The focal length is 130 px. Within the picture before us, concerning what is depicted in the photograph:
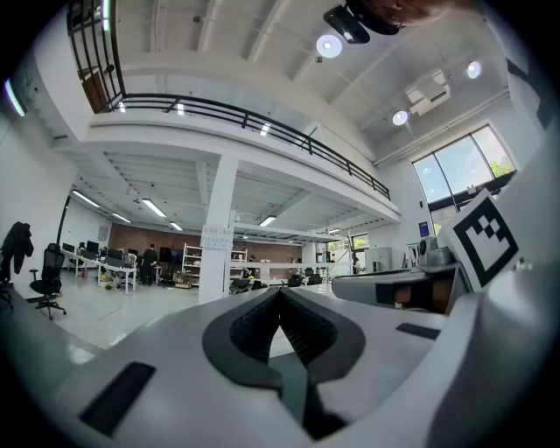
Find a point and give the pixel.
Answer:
(281, 292)

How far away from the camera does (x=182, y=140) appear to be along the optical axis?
3.777ft

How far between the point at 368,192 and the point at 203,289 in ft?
11.005

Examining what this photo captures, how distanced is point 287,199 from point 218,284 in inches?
92.24

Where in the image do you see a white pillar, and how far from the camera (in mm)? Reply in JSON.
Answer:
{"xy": [217, 235], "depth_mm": 1146}

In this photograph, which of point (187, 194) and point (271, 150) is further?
point (187, 194)

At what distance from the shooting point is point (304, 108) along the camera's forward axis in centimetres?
282.7

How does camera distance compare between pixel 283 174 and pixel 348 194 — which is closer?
pixel 283 174

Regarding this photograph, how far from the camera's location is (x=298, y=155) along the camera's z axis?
1745 millimetres

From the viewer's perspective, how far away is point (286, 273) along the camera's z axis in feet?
20.384

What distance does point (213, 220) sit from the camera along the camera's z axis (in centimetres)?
116.8

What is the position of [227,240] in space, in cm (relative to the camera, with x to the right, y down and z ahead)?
(-46.4, 15.4, 117.7)

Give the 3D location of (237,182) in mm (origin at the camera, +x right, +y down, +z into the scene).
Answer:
(-739, -759, 2302)

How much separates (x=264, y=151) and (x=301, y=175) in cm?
60.3

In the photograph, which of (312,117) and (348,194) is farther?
(312,117)

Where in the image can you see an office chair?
[45, 280]

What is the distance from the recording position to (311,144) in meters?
2.370

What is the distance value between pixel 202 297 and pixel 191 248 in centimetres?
476.3

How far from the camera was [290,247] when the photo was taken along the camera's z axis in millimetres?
5434

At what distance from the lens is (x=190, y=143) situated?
3.899 ft
